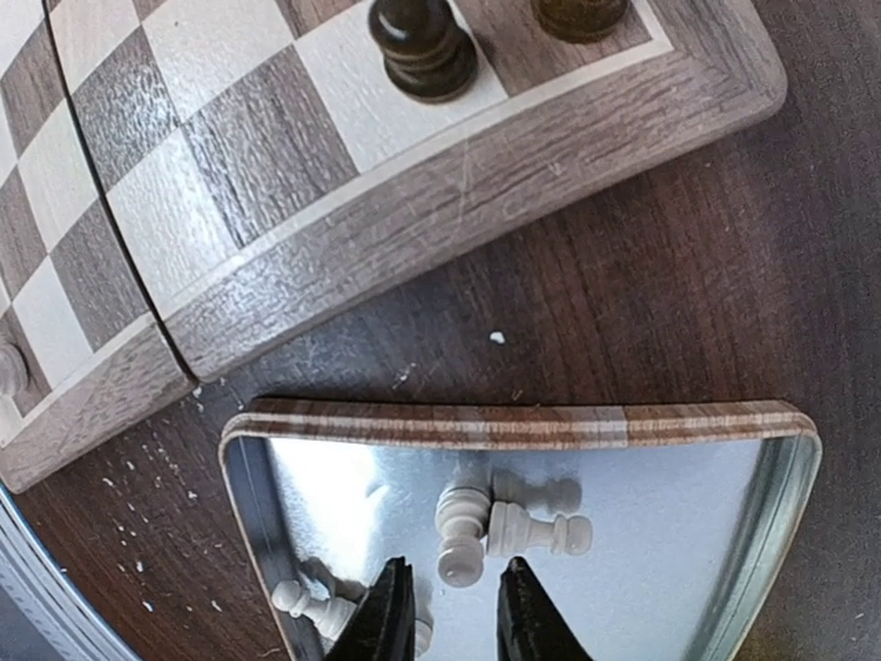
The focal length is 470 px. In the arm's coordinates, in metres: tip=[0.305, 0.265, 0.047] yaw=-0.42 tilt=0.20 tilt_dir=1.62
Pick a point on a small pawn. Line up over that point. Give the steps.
Small pawn: pixel (515, 530)
Going straight down, the gripper lands at: (460, 533)
Gap right in the image ≈ 0.014 m
Gap up in the image ≈ -0.005 m
Image right, in the arm's axes = (cos(yaw), sin(yaw)) = (cos(-0.42), sin(-0.42)) = (0.913, -0.408)
Image up, in the arm's axes = (-sin(yaw), cos(yaw)) = (0.408, 0.913)
Move = gap right * image right + gap up * image up = 0.014 * (0.913, -0.408) + (-0.005) * (0.408, 0.913) = (0.011, -0.010) m
New position = tip + move = (0.305, 0.265) + (0.011, -0.010) = (0.316, 0.255) m
Distance to move = sqrt(0.011^2 + (-0.010)^2) = 0.015 m
Lined up before the move (within 0.02 m)? 0.015 < 0.02, so yes
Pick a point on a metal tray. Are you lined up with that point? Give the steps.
Metal tray: pixel (693, 492)
Going straight down, the gripper lands at: (460, 533)
Gap right in the image ≈ 0.068 m
Gap up in the image ≈ -0.002 m
Image right, in the arm's axes = (cos(yaw), sin(yaw)) = (cos(-0.42), sin(-0.42)) = (0.913, -0.408)
Image up, in the arm's axes = (-sin(yaw), cos(yaw)) = (0.408, 0.913)
Move = gap right * image right + gap up * image up = 0.068 * (0.913, -0.408) + (-0.002) * (0.408, 0.913) = (0.061, -0.030) m
New position = tip + move = (0.305, 0.265) + (0.061, -0.030) = (0.366, 0.235) m
Distance to move = sqrt(0.061^2 + (-0.030)^2) = 0.068 m
Lined up (within 0.02 m)? 0.068 >= 0.02, so no
